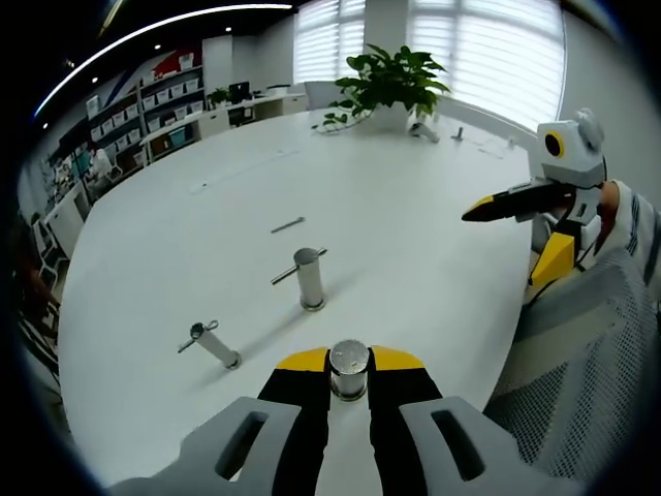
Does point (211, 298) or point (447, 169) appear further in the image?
point (447, 169)

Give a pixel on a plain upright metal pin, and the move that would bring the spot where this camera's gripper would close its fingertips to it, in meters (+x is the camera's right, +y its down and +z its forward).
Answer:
(350, 370), offset (-0.001, -0.002, -0.021)

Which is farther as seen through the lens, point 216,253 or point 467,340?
point 216,253

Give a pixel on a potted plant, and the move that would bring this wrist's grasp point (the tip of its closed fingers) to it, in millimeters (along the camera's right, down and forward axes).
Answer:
(387, 84), offset (142, -638, 462)

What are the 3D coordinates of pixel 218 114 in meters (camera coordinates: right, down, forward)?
(-1.551, -1.697, 1.939)

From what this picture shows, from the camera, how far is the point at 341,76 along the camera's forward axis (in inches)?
97.94

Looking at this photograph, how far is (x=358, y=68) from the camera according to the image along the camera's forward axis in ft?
2.04

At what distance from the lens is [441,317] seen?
0.668 feet

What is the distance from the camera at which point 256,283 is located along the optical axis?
0.23 metres

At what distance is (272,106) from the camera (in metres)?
2.63

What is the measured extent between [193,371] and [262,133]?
31.19 inches

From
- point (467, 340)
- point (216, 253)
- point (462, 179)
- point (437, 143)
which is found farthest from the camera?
point (437, 143)

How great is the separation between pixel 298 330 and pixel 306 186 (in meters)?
0.27

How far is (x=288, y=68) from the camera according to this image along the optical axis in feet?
9.99

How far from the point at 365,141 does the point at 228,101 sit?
10.670 ft

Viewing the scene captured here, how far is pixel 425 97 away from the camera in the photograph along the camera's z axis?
0.62m

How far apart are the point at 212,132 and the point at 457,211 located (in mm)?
2876

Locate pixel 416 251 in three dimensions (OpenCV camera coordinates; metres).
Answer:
(0.091, -0.002, 0.270)

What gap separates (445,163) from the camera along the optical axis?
0.52m
